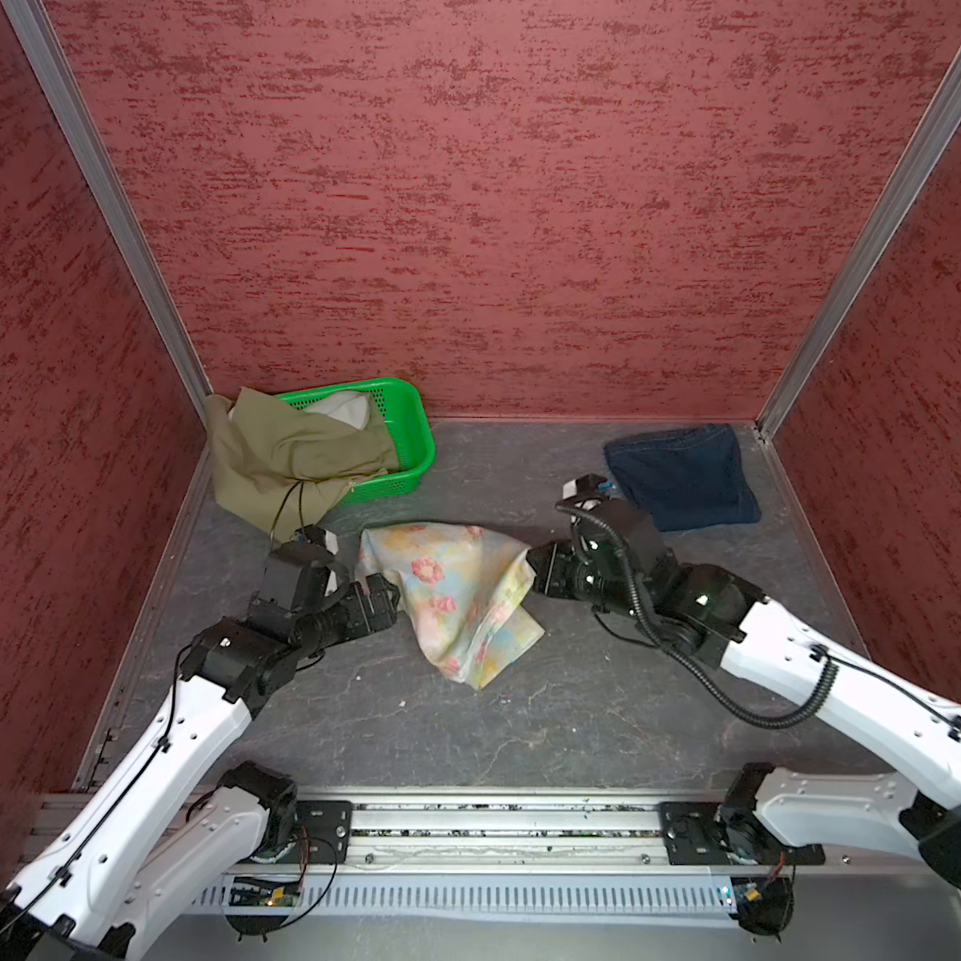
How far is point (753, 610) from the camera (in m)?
0.51
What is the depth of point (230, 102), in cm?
80.1
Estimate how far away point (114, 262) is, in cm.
93.6
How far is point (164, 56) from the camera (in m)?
0.77
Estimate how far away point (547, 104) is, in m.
0.80
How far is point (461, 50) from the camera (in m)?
0.75
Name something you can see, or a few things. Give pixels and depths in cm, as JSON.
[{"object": "blue denim skirt", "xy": [673, 478], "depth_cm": 112.5}, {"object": "green plastic basket", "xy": [406, 415], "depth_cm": 118.6}]
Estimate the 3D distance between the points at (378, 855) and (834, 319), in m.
1.14
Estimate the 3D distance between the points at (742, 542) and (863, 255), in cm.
52.1
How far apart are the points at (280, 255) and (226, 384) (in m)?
0.33
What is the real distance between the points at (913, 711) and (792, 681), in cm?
8.0
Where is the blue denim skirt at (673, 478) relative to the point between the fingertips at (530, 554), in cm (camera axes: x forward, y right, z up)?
37.1, 31.7, 9.7
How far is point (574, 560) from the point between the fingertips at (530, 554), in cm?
10.9
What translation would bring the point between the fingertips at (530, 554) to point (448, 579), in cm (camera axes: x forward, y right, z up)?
14.2, -11.1, -5.8
